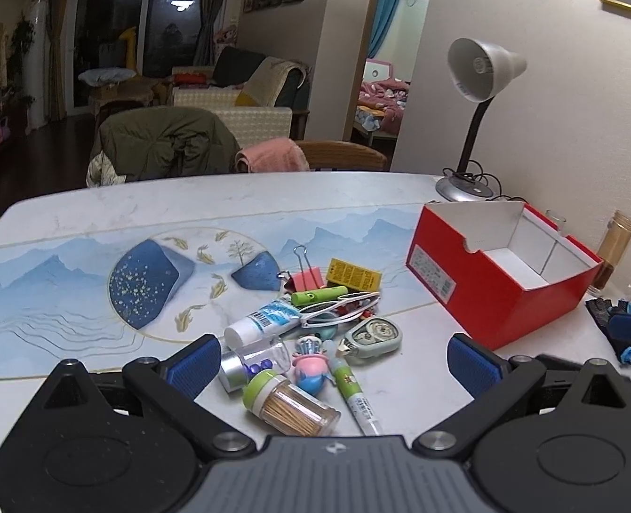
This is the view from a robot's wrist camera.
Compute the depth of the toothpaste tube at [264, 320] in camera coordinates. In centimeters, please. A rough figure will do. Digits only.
39
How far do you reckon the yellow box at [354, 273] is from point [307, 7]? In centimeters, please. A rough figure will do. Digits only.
245
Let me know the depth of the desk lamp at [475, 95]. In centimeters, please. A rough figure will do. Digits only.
64
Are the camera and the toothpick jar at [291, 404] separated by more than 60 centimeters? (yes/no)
No.
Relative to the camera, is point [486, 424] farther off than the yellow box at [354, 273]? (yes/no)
No.
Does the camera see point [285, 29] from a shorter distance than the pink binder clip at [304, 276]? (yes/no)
No.
